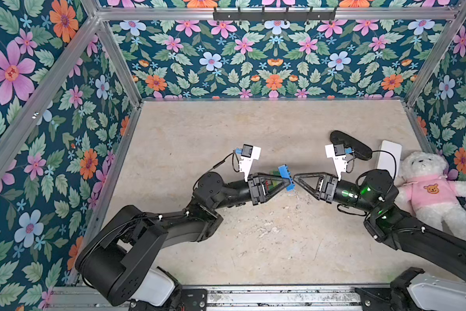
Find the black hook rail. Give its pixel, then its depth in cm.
(240, 16), 93.7 cm
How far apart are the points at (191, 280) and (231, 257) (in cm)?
12.2
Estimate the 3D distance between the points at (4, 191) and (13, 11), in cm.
41.1
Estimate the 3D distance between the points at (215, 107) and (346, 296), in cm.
80.8
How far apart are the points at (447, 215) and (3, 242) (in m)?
1.138
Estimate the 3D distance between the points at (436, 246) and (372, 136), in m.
0.617
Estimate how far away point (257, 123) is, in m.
1.147
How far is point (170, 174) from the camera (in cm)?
100.4
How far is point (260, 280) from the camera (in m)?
0.793
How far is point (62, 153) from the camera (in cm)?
83.4
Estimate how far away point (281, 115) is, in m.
1.175
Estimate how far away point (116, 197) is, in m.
0.950
